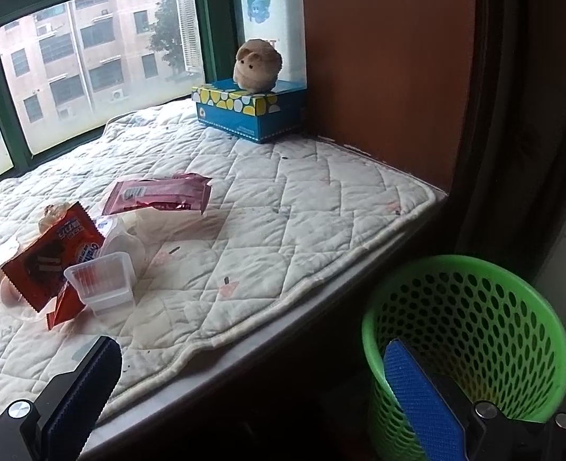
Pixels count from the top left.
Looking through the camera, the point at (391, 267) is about 38.4 centimetres away.
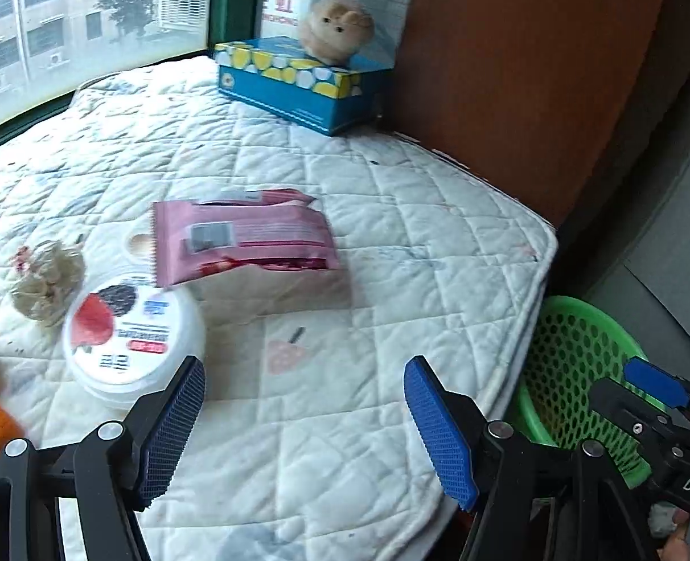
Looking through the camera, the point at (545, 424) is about 49.7 centimetres away.
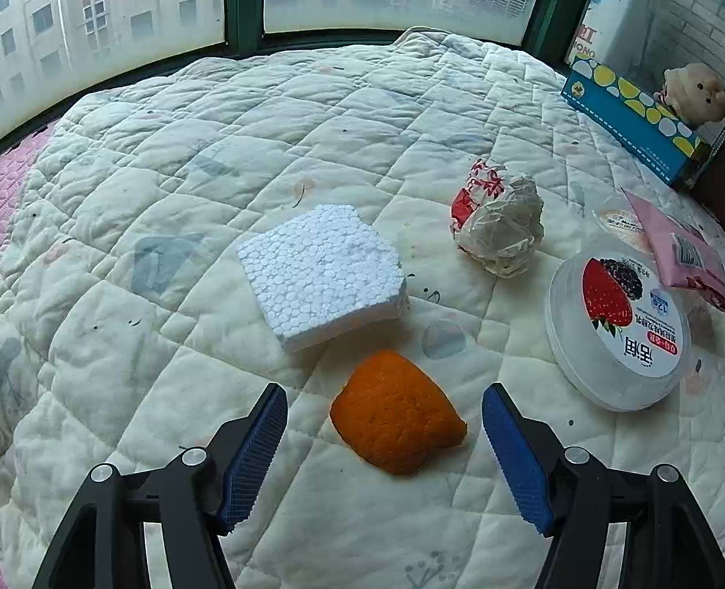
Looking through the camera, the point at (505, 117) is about 31.4 centimetres away.
